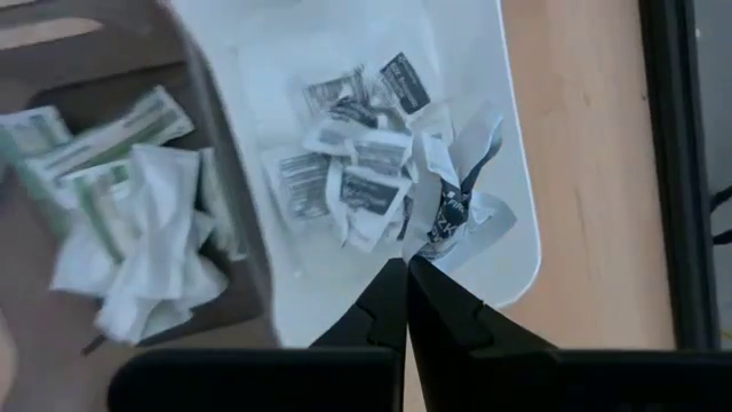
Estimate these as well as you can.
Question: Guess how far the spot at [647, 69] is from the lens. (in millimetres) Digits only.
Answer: 267

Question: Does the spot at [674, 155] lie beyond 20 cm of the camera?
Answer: yep

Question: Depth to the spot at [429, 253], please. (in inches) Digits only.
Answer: 4.5

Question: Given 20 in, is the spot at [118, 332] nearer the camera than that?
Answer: yep

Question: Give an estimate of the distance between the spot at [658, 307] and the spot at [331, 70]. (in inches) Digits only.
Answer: 12.8

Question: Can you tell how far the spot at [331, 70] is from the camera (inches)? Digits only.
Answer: 9.1

